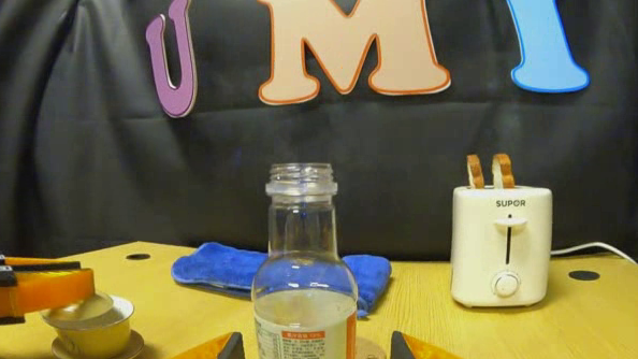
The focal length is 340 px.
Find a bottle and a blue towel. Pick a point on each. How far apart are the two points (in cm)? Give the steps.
Bottle: at (304, 291), depth ≈ 16.6 cm
Blue towel: at (218, 268), depth ≈ 49.7 cm
Difference in the image plane ≈ 17.3 cm
Depth difference = 49.7 - 16.6 = 33.1 cm
Straight-line distance = √(difference in the image plane² + depth difference²) = √(17.3² + 33.1²) = 37.3 cm
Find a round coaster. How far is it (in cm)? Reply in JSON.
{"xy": [371, 356], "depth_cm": 28.1}
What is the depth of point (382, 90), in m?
0.622
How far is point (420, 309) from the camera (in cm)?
41.1
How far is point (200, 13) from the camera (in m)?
0.742
